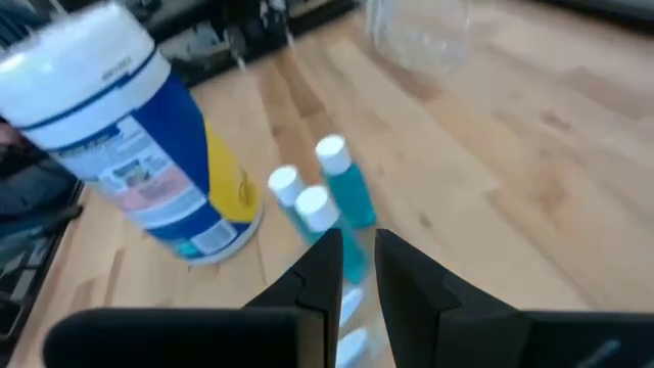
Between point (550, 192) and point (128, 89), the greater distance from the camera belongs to point (550, 192).
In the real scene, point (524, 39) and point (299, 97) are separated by 30.2 cm, point to point.
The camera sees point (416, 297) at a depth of 6.8 cm.
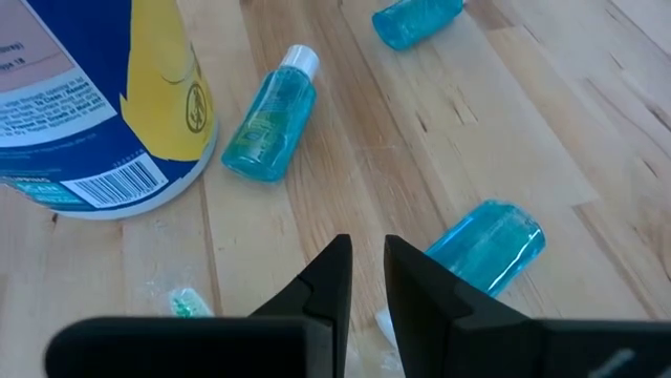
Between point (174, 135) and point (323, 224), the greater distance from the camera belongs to point (323, 224).
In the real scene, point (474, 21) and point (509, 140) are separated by 11.6 cm, point to point.
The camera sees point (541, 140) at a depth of 21.6 cm.
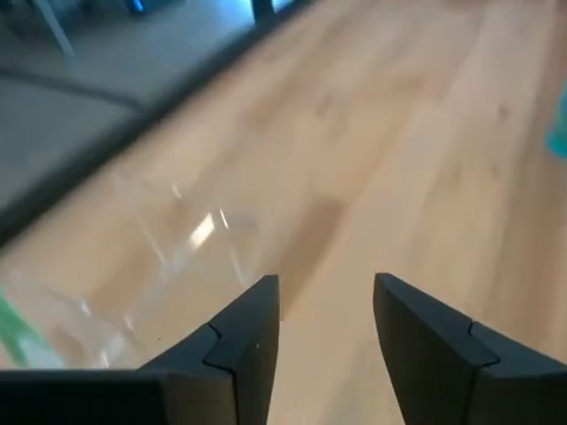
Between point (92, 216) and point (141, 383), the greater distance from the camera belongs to point (92, 216).
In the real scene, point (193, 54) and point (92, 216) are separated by 265.0 cm, point to point.
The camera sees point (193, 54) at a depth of 267.5 cm.
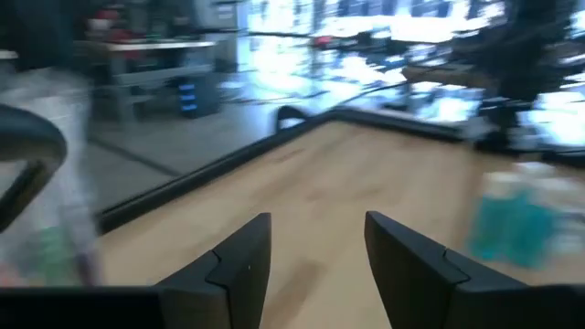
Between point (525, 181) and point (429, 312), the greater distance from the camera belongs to point (525, 181).
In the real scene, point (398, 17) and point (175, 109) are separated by 330.6 cm, point to point.
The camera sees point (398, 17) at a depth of 408.9 cm.
